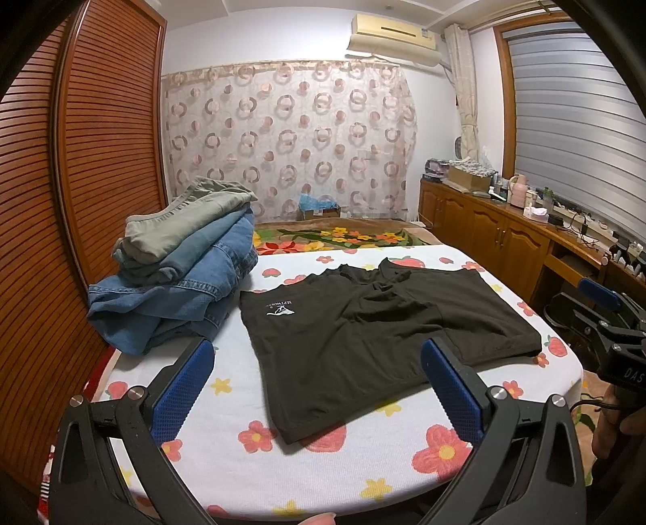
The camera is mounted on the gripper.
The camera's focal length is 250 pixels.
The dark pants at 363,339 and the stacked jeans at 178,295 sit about 226 millimetres from each other.
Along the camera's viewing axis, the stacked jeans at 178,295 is 254 millimetres out.
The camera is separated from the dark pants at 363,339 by 294 millimetres.
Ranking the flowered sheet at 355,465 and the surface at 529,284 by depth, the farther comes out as the surface at 529,284.
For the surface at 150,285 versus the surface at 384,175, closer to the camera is the surface at 150,285.
